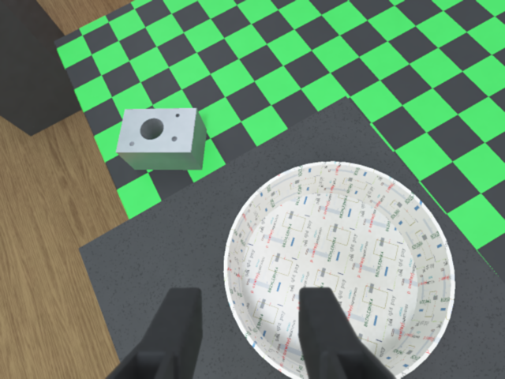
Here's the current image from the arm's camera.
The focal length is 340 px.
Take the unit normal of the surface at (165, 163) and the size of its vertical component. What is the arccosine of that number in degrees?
approx. 90°
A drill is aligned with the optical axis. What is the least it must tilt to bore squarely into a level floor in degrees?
approx. 21°
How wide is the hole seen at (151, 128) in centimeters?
approx. 3 cm
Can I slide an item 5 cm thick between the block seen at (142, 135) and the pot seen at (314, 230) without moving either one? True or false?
true
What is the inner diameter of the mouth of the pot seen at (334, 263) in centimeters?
approx. 21 cm
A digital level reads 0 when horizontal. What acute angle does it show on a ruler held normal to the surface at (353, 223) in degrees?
approx. 90°
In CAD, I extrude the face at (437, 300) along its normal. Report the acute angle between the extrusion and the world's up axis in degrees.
approx. 90°
